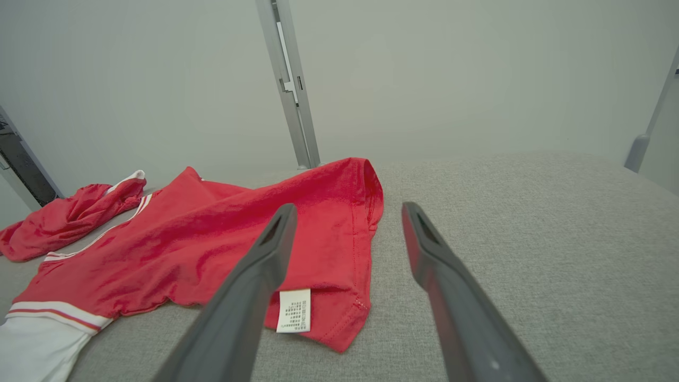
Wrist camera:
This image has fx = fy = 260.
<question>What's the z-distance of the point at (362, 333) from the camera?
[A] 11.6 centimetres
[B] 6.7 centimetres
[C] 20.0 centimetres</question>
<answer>C</answer>
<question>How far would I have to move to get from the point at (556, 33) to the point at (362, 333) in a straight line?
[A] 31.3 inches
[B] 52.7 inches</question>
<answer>A</answer>
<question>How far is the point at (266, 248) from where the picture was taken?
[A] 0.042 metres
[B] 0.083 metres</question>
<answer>B</answer>
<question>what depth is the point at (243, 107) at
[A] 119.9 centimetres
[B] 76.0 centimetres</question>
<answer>B</answer>
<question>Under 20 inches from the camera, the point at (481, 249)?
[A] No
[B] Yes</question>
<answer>B</answer>
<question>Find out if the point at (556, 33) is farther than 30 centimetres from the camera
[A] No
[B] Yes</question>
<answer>B</answer>
